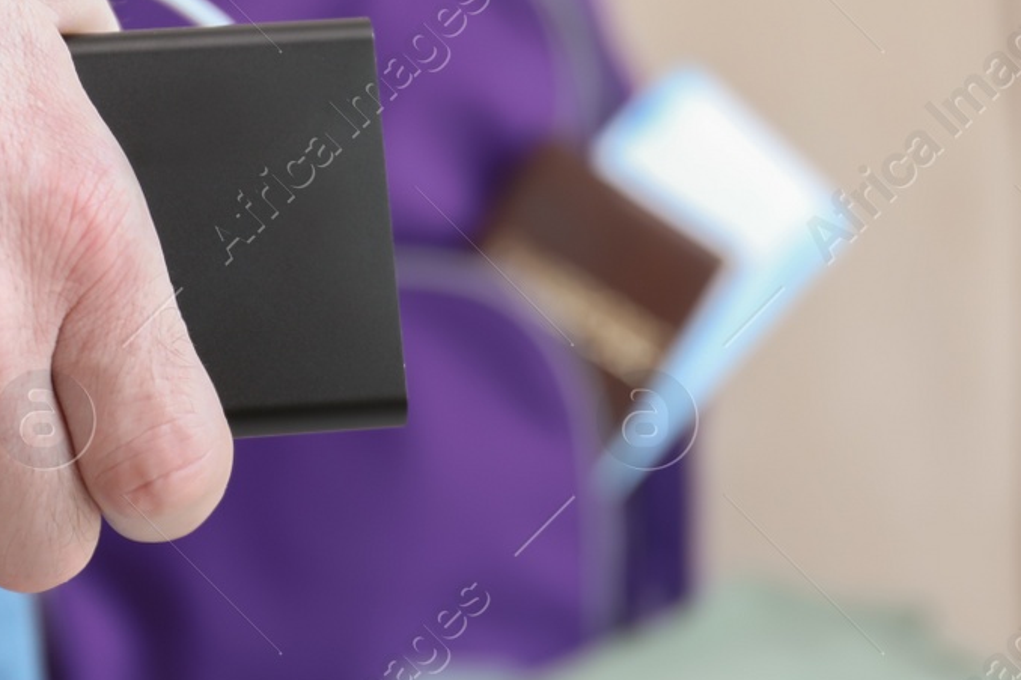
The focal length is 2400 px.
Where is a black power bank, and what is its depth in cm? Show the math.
Pixel: (268, 208)
Edge pixels: (201, 30), (345, 429)
Size in pixels = √((345 − 201)² + (429 − 30)²) = 424 px
True size ≈ 7.5 cm
Distance from the camera = focal length × true size / size in pixels = 2400 × 7.5 / 424 = 42.5 cm
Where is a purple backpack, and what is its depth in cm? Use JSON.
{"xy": [393, 501], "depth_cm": 92.7}
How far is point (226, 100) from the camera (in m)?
0.424
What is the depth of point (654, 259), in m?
0.961
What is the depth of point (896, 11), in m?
1.060
